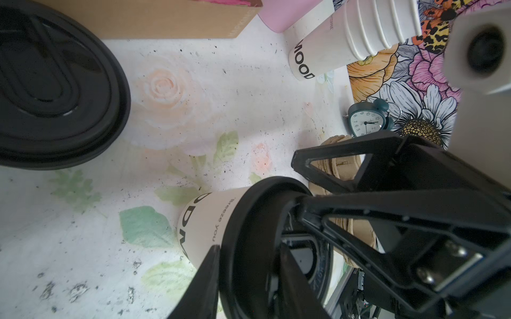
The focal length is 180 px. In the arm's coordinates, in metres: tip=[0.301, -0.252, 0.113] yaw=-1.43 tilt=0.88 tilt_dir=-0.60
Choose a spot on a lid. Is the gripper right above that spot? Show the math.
Lid: pixel (249, 234)
Spot straight below the gripper: (250, 255)
Gap right in the image ~ 0.000 m
Gap up in the image ~ 0.009 m
Image right, in the arm's axes = (cos(yaw), sin(yaw)) = (cos(-1.43), sin(-1.43)) = (0.140, -0.990)
Image up, in the arm's axes = (-sin(yaw), cos(yaw)) = (0.990, 0.140)
Move = gap right * image right + gap up * image up = 0.000 * (0.140, -0.990) + 0.009 * (0.990, 0.140) = (0.009, 0.001) m
Target = tip + move = (0.301, -0.252) + (0.009, 0.001) = (0.310, -0.251) m
Length of the move = sqrt(0.009**2 + 0.001**2) = 0.009 m
Lined up (within 0.02 m)? 0.009 < 0.02, so yes
